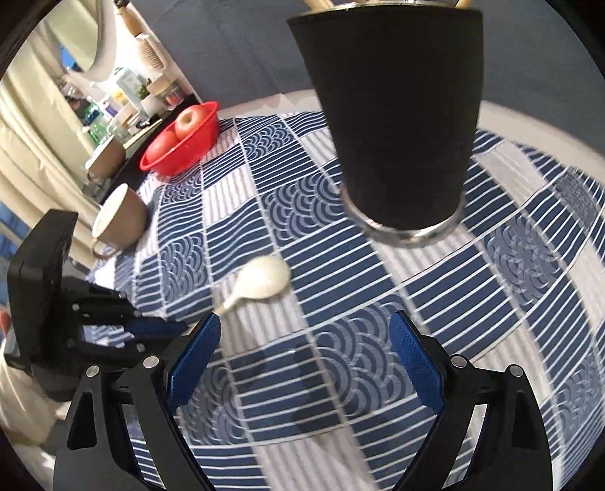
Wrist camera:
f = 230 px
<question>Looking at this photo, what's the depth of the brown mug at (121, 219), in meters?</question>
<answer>0.255 meters or so.</answer>
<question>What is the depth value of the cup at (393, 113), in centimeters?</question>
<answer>That's 8.5 centimeters.</answer>
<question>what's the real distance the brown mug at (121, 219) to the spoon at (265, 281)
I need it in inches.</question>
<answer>That's roughly 9.7 inches.</answer>
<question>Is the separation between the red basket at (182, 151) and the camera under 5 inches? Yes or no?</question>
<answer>No</answer>
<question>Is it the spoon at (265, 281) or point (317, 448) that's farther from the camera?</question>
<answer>Farther: the spoon at (265, 281)</answer>
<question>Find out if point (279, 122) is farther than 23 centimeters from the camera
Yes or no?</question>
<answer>Yes</answer>
